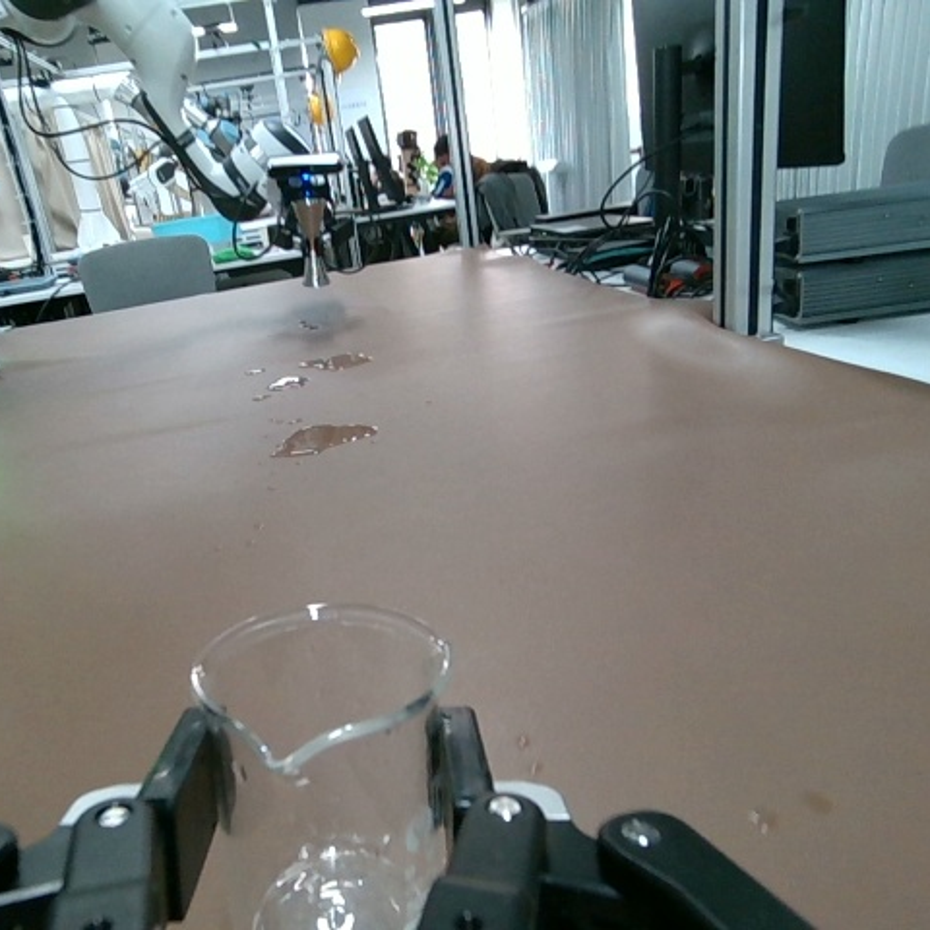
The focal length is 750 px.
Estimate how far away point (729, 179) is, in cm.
67.3
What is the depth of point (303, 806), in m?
0.138
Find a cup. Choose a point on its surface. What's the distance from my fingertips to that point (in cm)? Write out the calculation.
Where the fingertips would meet: pixel (331, 741), depth ≈ 16.4 cm
Cup: pixel (318, 696), depth ≈ 17.3 cm
Ahead = object depth - fingertip depth = 17.3 - 16.4 = 0.9 cm
Right of the fingertips ≈ -0.4 cm
Down from the fingertips ≈ -0.7 cm
Distance = sqrt(ahead^2 + right^2 + down^2) = sqrt(0.9^2 + (-0.4)^2 + (-0.7)^2) = 1.2 cm
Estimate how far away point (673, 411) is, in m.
0.578
